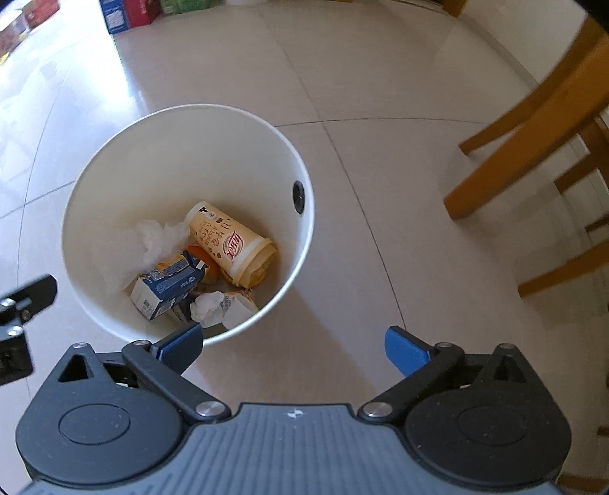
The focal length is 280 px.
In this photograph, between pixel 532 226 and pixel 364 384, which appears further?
pixel 532 226

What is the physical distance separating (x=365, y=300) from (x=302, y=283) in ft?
0.370

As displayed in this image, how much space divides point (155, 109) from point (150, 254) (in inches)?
19.21

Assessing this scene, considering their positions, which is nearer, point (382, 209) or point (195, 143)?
point (195, 143)

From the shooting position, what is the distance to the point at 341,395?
424 mm

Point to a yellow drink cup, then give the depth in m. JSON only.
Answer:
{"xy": [228, 239], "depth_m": 0.376}

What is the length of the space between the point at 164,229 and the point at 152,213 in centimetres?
4.7

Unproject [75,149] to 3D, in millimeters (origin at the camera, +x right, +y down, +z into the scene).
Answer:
(-478, -239, 409)

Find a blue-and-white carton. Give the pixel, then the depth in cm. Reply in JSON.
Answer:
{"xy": [167, 284], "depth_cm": 30.4}

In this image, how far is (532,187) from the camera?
69.9cm

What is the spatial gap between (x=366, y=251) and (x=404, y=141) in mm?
328

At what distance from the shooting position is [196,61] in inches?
24.38

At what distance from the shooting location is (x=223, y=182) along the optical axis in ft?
1.180

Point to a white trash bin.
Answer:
(190, 152)

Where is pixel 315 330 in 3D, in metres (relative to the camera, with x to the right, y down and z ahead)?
(0.018, 0.108, 0.449)

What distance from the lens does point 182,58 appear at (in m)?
0.621

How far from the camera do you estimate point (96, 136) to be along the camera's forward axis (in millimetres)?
446

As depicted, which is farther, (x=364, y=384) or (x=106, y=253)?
(x=364, y=384)

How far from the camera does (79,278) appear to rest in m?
0.200

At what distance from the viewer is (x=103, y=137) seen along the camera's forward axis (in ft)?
1.486
